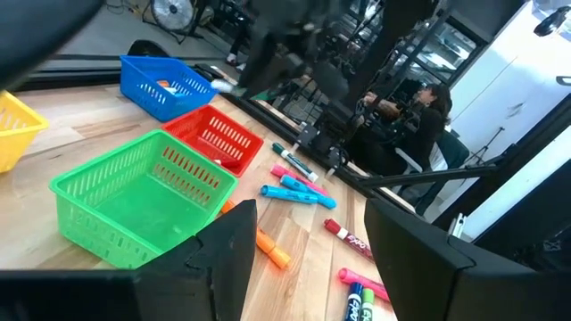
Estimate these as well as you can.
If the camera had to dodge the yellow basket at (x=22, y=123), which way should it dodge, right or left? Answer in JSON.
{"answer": "right"}
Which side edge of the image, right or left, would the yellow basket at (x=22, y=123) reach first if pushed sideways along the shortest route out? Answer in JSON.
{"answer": "left"}
